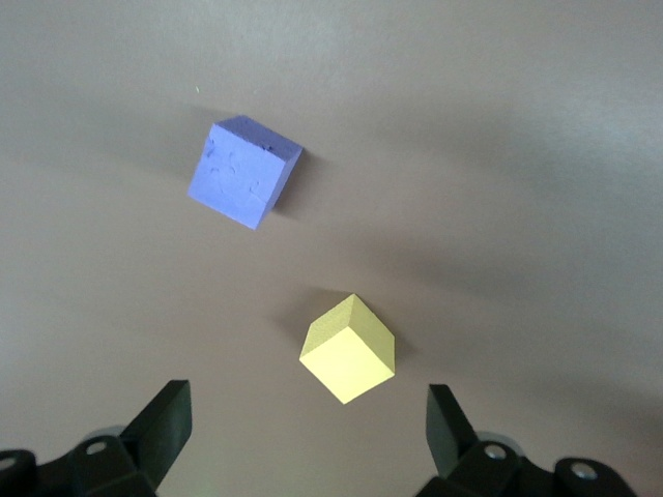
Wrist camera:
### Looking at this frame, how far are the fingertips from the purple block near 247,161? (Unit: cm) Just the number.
18.8

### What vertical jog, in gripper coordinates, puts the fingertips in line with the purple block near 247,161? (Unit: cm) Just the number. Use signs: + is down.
-11.7

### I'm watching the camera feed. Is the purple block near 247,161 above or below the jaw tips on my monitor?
above

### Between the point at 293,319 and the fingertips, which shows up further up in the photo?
the point at 293,319

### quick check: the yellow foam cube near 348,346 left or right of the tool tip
right

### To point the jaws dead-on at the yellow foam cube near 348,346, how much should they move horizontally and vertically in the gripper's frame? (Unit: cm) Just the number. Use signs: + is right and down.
[2.2, 3.4]

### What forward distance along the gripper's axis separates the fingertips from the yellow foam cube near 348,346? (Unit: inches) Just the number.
7.1

